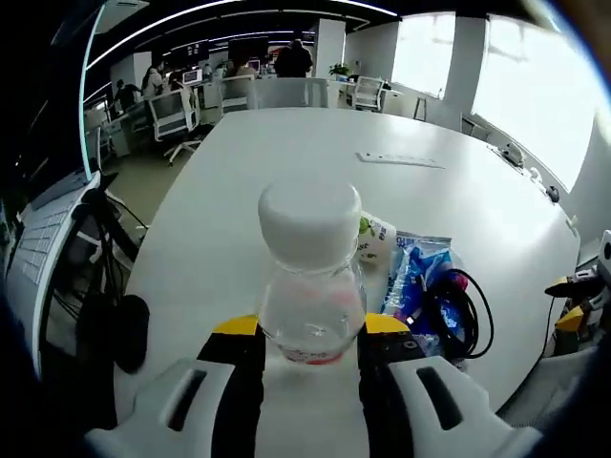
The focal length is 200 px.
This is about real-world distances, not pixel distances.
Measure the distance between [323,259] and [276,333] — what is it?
4.6cm

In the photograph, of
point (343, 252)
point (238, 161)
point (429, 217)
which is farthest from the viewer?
point (238, 161)

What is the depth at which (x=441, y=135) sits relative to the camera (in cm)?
80.0

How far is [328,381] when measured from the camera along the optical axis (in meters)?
0.152

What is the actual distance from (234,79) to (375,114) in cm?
182.8

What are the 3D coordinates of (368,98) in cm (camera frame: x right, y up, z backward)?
(88.8, 203.0, -262.4)

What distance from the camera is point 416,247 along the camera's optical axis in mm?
238

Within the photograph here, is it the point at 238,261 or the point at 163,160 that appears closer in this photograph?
the point at 238,261

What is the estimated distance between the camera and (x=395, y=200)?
35.7cm

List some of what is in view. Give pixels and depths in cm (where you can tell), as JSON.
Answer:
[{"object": "clear plastic bottle", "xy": [311, 276]}, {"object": "table", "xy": [305, 162], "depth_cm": 43.7}, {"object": "white cup", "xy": [376, 239], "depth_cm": 21.9}, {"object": "blue packet", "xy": [418, 272], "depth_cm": 21.7}]

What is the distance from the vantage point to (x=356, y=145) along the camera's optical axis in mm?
534

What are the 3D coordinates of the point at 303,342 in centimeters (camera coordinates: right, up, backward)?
(-0.4, -5.0, -7.8)

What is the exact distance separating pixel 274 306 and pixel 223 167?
420mm

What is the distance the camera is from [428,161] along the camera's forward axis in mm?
513

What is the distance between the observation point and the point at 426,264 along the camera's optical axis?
8.61 inches

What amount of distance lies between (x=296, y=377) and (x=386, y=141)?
2.163 feet

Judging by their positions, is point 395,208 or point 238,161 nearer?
point 395,208

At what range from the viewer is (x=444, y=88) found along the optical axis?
2.011 meters
